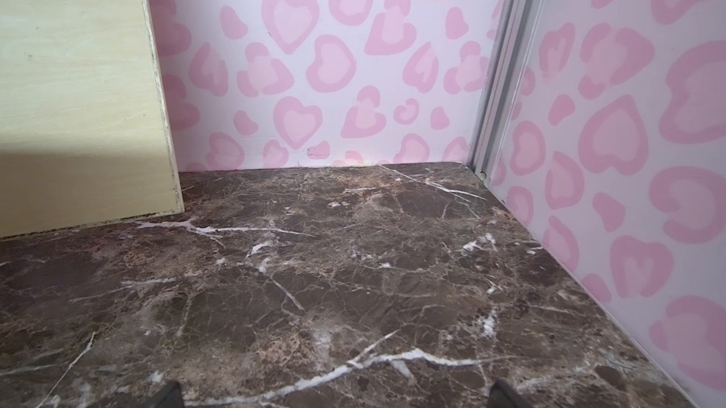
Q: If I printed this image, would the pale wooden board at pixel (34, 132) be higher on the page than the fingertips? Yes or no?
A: Yes.
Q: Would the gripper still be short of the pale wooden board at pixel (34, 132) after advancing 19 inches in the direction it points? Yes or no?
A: no
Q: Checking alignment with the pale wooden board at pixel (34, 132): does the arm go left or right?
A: Left, that's it.
